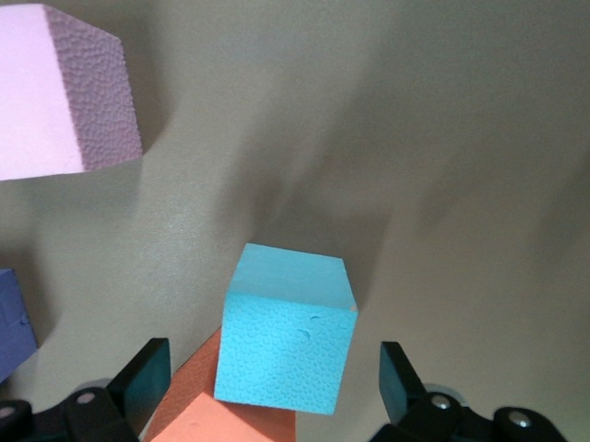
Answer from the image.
Someone behind the camera has a finger on the blue block at <289, 312>. Should I tell them to slide it right or left to reach the pink block at <68, 122>?
left
Suppose something hits the blue block at <289, 312> on the side next to the pink block at <68, 122>. Does the blue block at <289, 312> move left or right in the image?
right
